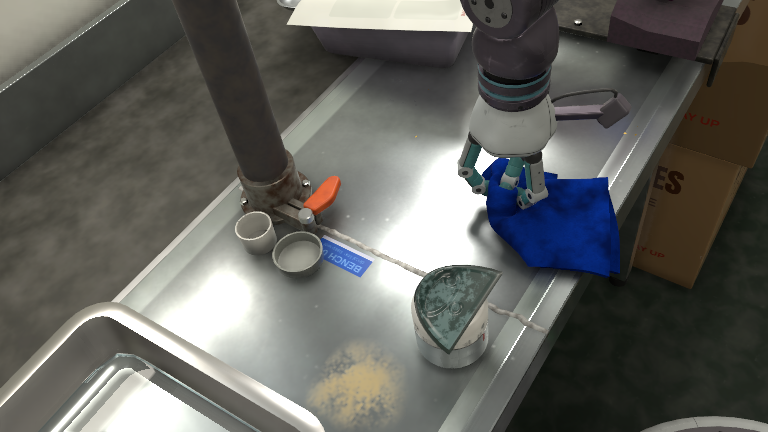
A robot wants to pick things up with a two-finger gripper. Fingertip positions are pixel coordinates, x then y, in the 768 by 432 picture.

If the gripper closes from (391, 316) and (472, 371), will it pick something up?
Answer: Yes

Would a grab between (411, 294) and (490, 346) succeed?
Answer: Yes

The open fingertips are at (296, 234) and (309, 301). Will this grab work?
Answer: No

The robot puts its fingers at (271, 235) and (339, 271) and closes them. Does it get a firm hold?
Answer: No

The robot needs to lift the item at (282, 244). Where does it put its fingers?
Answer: [[265, 270], [333, 245]]

